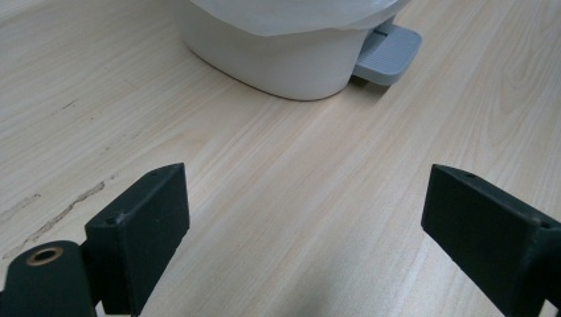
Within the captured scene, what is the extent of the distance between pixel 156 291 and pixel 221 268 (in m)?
0.035

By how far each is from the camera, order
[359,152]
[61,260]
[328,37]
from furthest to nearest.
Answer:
1. [359,152]
2. [328,37]
3. [61,260]

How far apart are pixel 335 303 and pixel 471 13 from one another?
348 mm

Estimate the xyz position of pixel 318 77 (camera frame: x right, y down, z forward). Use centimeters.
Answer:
(2.7, -5.9, 20.7)

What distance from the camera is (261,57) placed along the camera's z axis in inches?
8.00

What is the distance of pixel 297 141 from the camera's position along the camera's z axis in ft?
0.685

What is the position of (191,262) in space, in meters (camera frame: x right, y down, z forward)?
(-0.050, 0.058, 0.159)

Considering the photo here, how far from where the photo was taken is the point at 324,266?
0.531 feet

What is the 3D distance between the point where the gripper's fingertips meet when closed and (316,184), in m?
0.079

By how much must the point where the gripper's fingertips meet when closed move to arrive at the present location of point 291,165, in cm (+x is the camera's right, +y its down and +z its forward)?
(-0.2, -0.3, 8.4)

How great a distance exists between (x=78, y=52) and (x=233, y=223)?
217 mm

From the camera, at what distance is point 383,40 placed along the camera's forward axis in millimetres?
235

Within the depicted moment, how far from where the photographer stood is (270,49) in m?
0.193

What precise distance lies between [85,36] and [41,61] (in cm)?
4.4

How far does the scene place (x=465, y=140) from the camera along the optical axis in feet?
0.713

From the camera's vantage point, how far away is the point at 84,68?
0.241m

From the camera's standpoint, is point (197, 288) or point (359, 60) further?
point (359, 60)

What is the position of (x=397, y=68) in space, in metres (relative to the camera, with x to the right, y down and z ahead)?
(0.088, -0.068, 0.215)

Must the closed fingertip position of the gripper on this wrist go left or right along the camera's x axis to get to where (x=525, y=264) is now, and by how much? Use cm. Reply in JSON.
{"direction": "right", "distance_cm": 3.7}

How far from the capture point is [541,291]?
0.179 ft

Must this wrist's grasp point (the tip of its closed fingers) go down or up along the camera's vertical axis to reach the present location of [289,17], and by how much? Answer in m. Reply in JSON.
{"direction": "up", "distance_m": 0.085}

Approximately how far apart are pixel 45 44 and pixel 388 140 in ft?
1.011

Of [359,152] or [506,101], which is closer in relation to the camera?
[359,152]

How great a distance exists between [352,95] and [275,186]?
107 mm

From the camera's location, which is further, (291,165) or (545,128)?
(545,128)

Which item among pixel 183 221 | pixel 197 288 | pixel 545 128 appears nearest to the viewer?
pixel 183 221

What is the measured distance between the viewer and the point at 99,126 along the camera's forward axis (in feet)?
0.680
